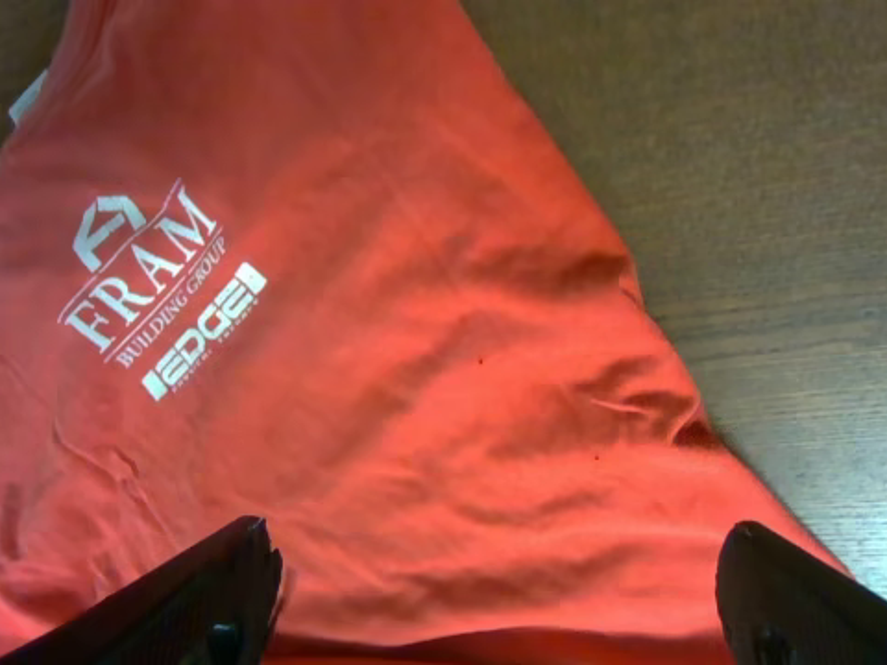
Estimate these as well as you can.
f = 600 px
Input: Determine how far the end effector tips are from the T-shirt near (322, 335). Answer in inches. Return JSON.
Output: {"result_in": 8.6}
